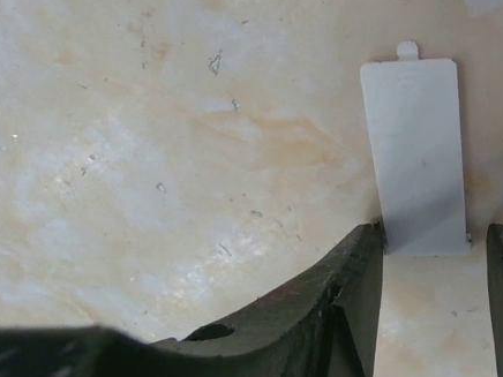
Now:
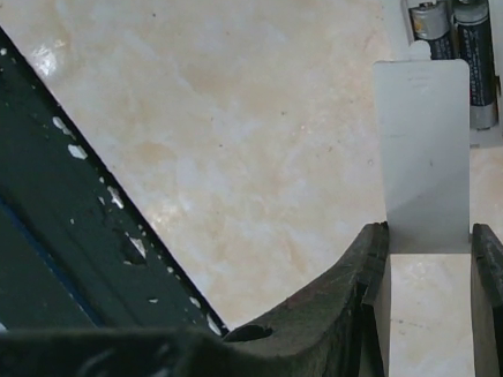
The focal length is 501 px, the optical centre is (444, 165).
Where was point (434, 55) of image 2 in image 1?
moved
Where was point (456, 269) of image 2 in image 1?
hidden
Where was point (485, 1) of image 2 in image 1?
moved
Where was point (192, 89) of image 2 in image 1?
out of view
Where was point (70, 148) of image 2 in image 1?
out of view
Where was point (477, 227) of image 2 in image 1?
on the gripper
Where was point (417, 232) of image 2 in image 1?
moved
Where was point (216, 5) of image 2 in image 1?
out of view
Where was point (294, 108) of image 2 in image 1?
out of view
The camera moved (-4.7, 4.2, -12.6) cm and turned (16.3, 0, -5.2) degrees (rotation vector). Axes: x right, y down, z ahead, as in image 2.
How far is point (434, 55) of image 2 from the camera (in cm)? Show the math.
Same point in image 1: it moved, so can't triangulate
Estimated depth ≈ 13.9 cm
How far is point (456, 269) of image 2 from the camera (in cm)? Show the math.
Same point in image 1: hidden, so can't triangulate
Estimated depth ≈ 27.8 cm
